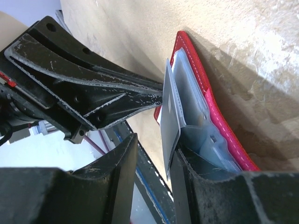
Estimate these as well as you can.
> Measured only along the gripper's pointing direction, how far away from the fingertips is the grey card at pixel <170, 107>?
10 millimetres
> For the grey card at pixel <170, 107>, what's the left/right correction for the gripper?
Right: 14 millimetres
